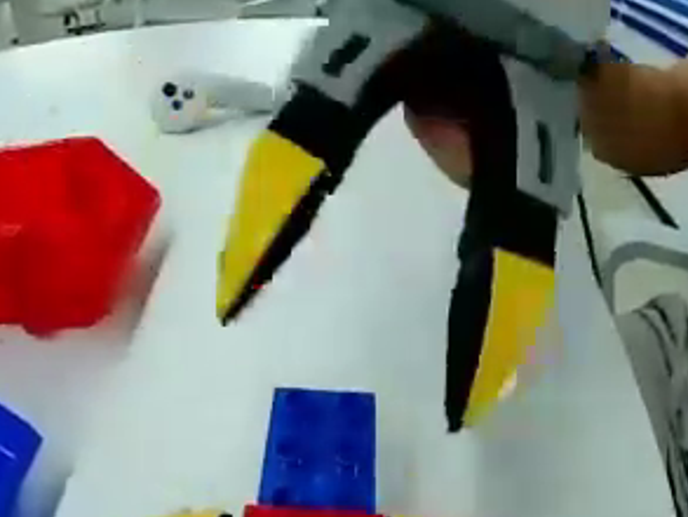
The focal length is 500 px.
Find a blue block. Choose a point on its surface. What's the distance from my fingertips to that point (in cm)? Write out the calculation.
Where the fingertips would meet: pixel (280, 488), depth ≈ 12.4 cm
Blue block: pixel (320, 445), depth ≈ 13.6 cm
Forward = object depth − fingertip depth = 13.6 − 12.4 = 1.2 cm
Right of the fingertips ≈ 1.1 cm
Down from the fingertips ≈ -0.9 cm
Distance = √(forward² + right² + down²) = √(1.2² + 1.1² + (-0.9)²) = 1.9 cm
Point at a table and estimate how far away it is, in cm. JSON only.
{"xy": [207, 123], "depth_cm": 48.7}
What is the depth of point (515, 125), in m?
0.14
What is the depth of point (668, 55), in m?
1.42
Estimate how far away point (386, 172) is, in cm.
40.2
